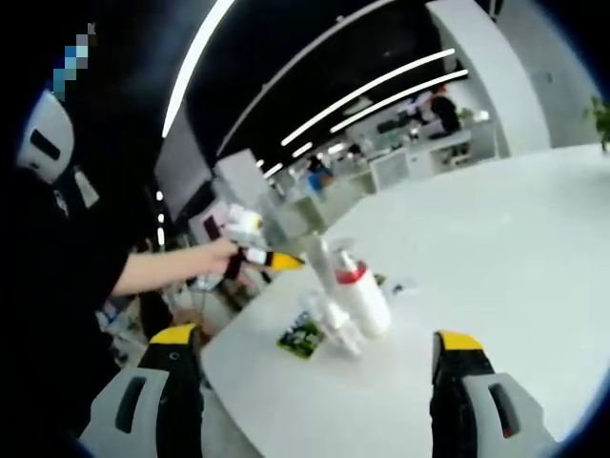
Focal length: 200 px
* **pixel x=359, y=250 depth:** 0.604 meters.
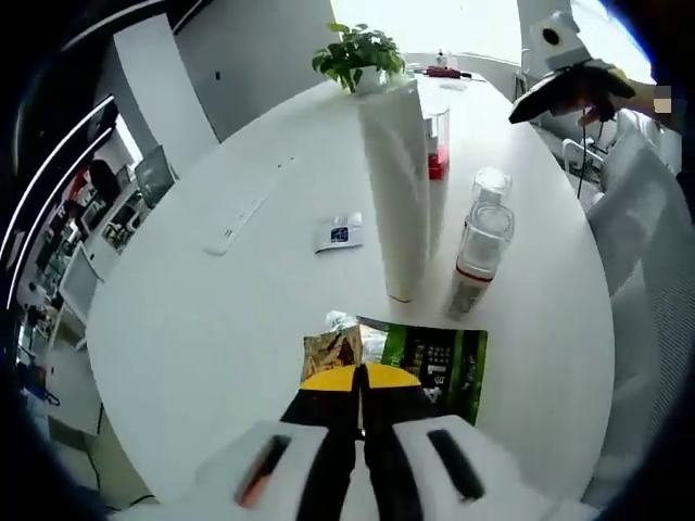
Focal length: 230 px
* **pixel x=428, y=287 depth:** 0.226 meters.
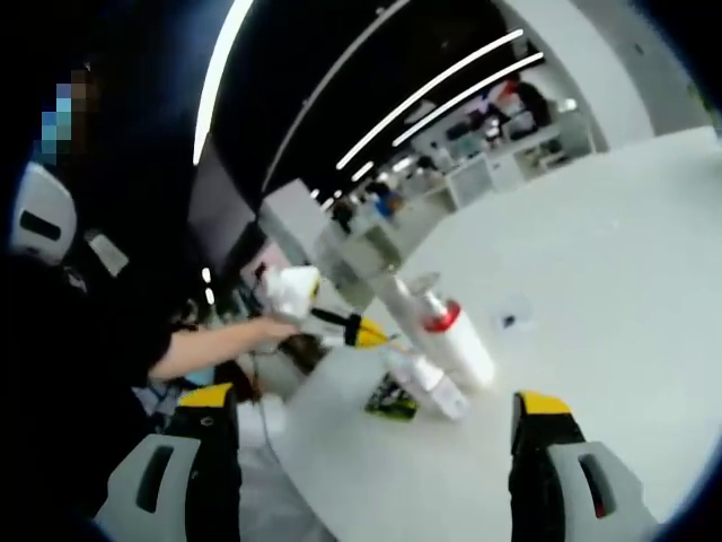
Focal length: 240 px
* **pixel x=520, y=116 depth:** 2.578 meters.
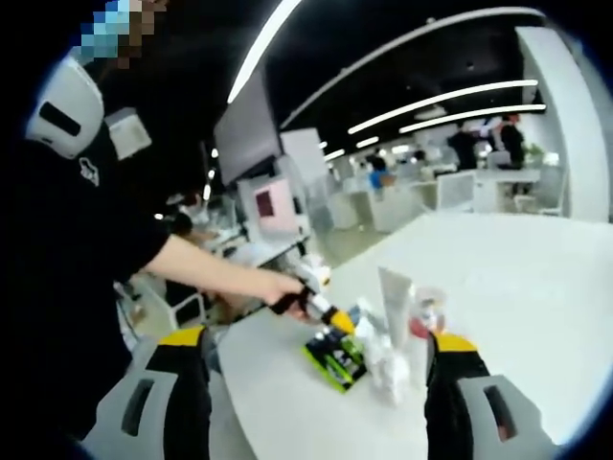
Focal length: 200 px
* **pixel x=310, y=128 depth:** 4.511 meters.
